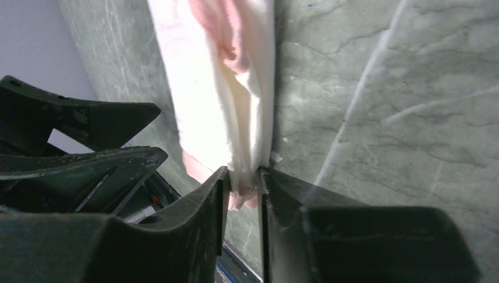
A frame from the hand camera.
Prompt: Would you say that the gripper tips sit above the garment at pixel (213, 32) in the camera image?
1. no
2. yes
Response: 1

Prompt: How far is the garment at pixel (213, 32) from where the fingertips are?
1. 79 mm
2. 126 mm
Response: 1

